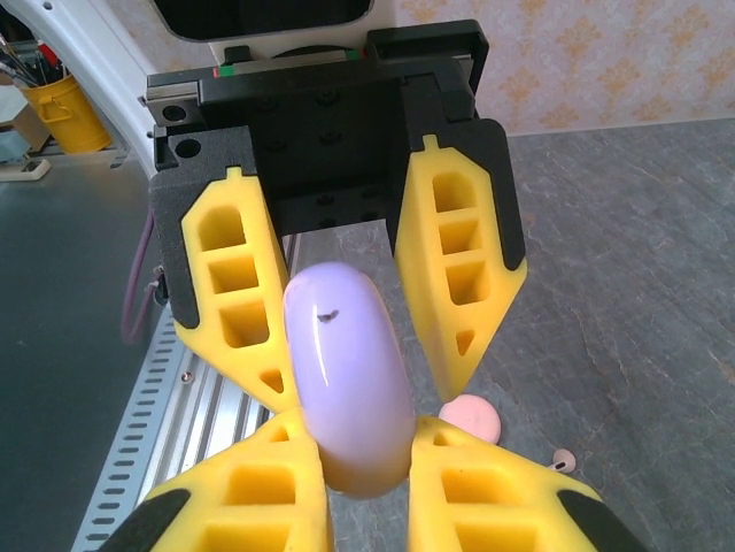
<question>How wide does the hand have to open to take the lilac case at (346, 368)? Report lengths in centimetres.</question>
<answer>1.9 centimetres.</answer>
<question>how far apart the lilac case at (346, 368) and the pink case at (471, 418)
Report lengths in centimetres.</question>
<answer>31.0 centimetres.</answer>
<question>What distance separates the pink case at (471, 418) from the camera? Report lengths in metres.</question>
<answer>0.355 metres.</answer>
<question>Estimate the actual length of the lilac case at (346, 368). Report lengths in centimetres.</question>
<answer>4.3 centimetres.</answer>
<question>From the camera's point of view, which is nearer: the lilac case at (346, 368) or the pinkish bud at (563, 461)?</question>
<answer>The lilac case.</answer>
